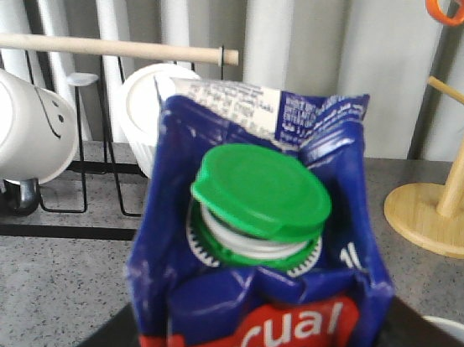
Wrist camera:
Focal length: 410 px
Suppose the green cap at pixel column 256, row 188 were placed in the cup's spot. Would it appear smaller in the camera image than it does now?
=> yes
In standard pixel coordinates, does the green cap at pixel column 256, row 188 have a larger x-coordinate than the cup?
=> no
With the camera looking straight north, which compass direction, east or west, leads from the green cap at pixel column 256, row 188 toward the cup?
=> east
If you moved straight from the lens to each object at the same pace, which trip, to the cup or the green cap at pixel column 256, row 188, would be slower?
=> the cup
